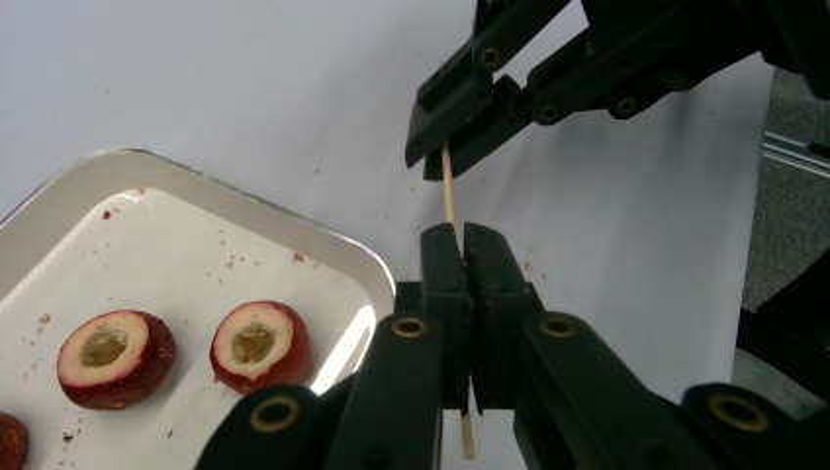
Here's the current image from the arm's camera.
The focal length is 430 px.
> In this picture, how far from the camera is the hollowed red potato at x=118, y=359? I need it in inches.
Looking through the camera, the hollowed red potato at x=118, y=359 is about 5.1 in away.
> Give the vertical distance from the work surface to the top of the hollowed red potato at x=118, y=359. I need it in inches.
The top of the hollowed red potato at x=118, y=359 is 0.9 in above the work surface.
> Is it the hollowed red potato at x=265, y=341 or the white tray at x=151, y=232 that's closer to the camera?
Out of the hollowed red potato at x=265, y=341 and the white tray at x=151, y=232, closest to the camera is the hollowed red potato.
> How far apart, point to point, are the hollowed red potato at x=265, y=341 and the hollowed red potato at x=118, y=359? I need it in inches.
Going straight from the hollowed red potato at x=265, y=341 to the hollowed red potato at x=118, y=359 covers 1.7 in.
